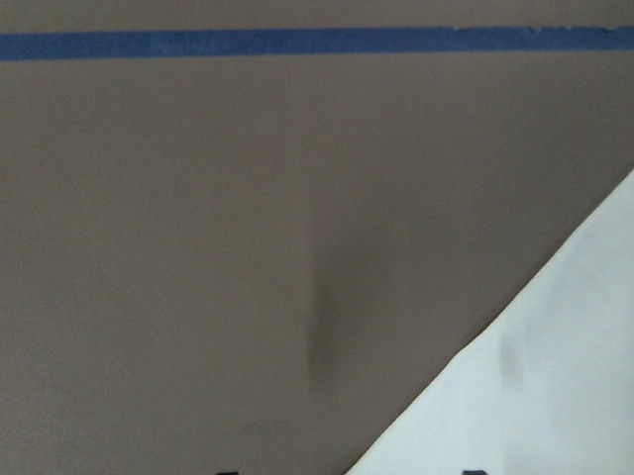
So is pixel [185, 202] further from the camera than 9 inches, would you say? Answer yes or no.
No

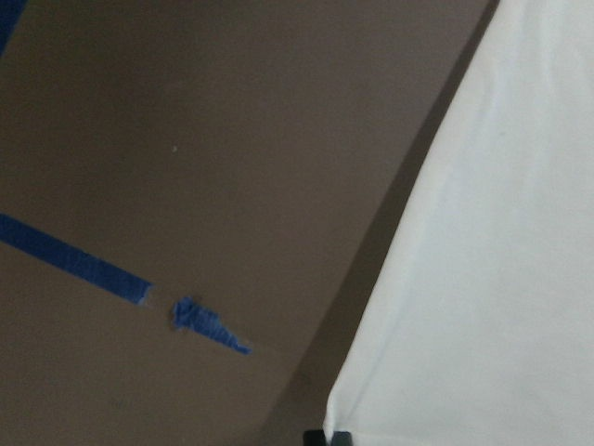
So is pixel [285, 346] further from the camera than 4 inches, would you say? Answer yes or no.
Yes

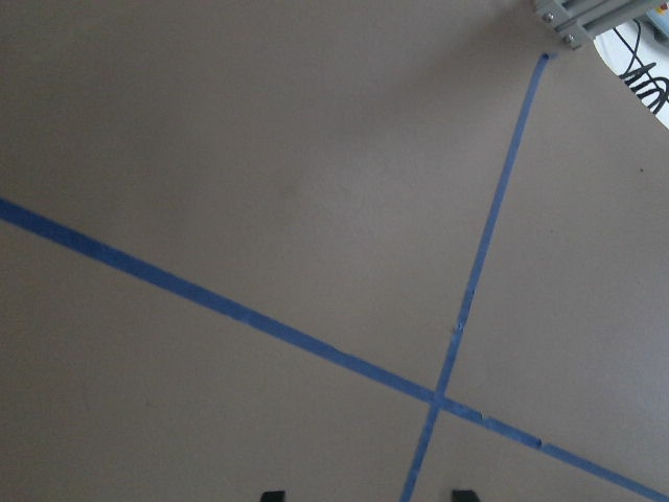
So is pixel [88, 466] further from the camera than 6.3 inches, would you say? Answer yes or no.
Yes

